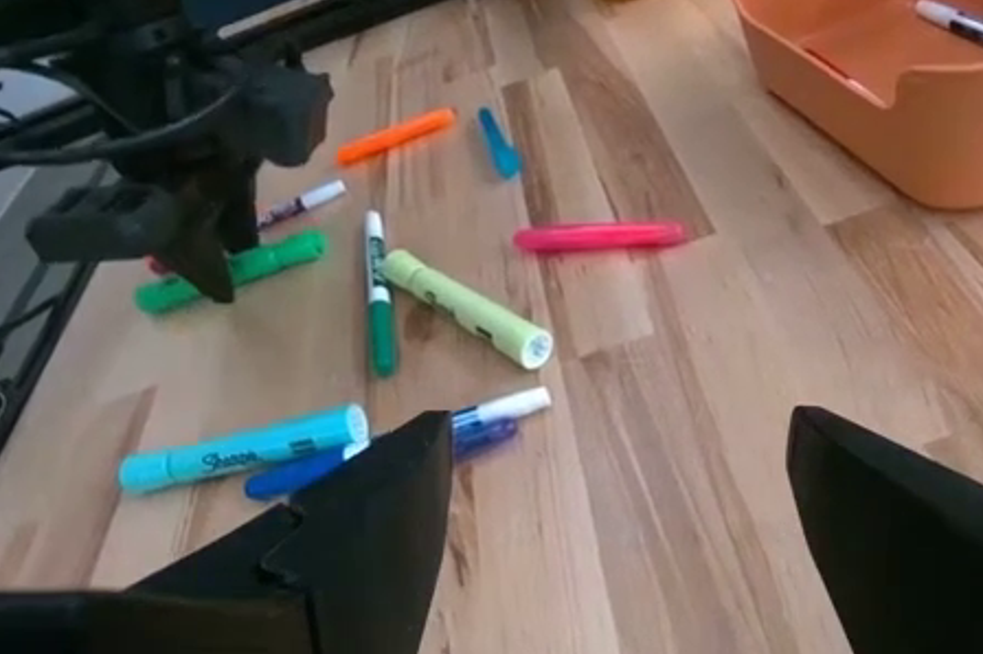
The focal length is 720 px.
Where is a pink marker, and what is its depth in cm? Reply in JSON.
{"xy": [565, 238], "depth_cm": 36.2}
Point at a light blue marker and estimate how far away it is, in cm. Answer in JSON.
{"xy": [312, 433], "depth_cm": 31.0}
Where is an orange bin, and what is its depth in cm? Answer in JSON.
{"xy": [966, 119], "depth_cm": 26.1}
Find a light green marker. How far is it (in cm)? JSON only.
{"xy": [521, 339], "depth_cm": 31.1}
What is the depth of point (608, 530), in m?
0.254
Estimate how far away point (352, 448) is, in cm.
30.7
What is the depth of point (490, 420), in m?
0.295
